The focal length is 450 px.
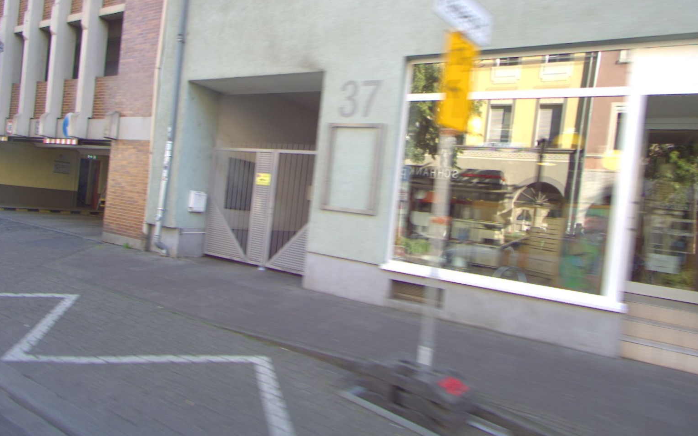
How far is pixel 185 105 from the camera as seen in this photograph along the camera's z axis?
8.11 m

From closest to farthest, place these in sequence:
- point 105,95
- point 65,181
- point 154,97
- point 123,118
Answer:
1. point 154,97
2. point 123,118
3. point 105,95
4. point 65,181

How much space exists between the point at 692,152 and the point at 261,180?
8.12 meters

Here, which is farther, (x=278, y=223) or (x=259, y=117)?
(x=278, y=223)

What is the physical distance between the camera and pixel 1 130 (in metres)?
11.8

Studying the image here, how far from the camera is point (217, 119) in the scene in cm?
881

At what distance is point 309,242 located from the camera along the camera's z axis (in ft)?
22.0

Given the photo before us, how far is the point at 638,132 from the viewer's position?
5.00m

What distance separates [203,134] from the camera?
28.1 ft

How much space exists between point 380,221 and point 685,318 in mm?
3600

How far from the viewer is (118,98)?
366 inches

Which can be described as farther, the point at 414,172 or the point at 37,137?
the point at 37,137

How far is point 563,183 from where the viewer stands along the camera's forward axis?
1234 cm

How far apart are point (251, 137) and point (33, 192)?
11720 millimetres

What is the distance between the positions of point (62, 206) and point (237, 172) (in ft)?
42.3

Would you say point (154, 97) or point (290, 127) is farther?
point (290, 127)

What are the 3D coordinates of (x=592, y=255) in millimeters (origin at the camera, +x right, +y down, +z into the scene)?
(2787, 420, 5322)

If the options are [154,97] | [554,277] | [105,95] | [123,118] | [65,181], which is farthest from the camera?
[65,181]

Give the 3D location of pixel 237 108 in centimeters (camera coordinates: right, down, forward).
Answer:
(-239, -223, 942)

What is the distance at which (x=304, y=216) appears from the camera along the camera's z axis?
11969 mm

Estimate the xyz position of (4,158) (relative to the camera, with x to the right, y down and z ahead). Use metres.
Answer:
(-12.31, -2.05, 15.41)

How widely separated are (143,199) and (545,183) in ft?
33.5

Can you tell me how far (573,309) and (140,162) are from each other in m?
7.98
